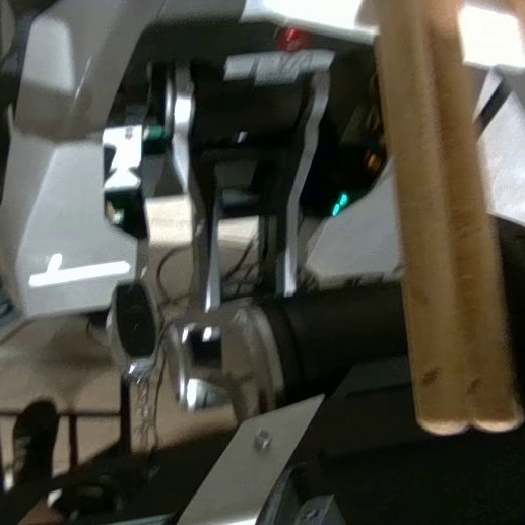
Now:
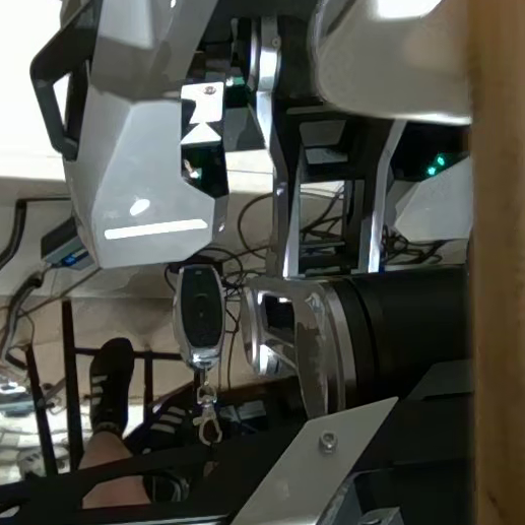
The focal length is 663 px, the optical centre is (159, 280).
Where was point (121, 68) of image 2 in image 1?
[45, 110]
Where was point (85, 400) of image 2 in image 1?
[8, 469]
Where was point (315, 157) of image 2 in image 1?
[230, 197]
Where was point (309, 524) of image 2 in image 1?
[250, 520]
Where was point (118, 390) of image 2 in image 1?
[43, 451]
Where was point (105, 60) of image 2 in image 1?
[28, 102]
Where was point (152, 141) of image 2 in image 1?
[75, 185]
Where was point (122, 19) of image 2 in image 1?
[45, 63]
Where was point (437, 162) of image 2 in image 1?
[341, 200]
